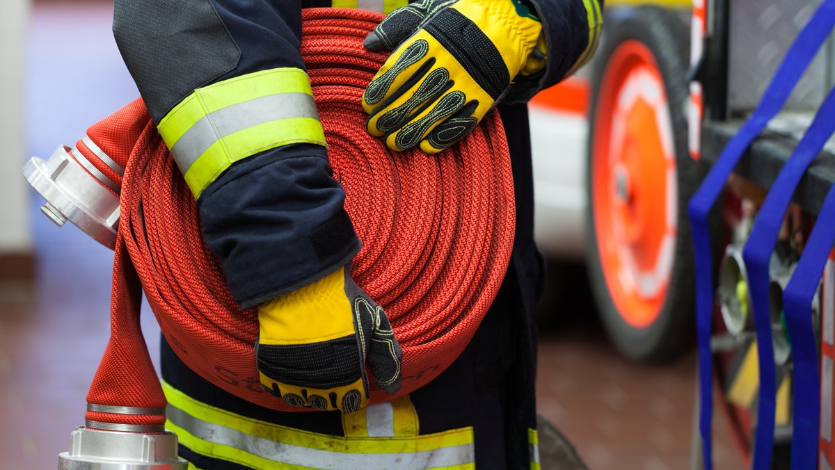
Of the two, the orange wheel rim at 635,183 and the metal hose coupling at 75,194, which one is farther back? The orange wheel rim.
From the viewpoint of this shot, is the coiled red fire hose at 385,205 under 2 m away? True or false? True.
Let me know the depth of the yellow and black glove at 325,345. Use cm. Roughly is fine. Approx. 151 cm.
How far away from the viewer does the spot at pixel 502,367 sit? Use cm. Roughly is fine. Approx. 171 cm.
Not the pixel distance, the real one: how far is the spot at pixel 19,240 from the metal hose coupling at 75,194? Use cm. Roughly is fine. Approx. 265 cm.
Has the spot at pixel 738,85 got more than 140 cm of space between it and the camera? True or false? True.
